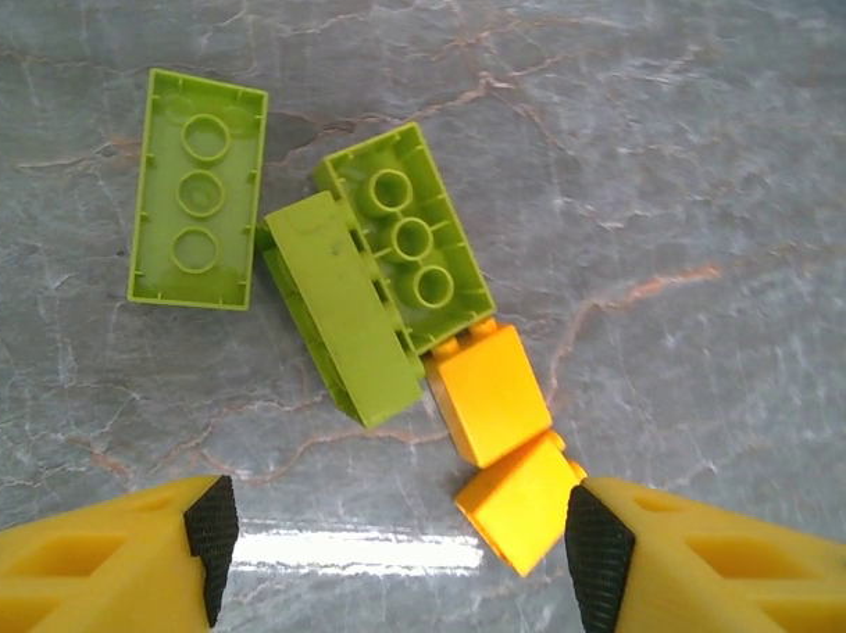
How long is a straight line from the fingertips to the lime green brick at (x=384, y=181)? Write numbers in words. Ten centimetres.
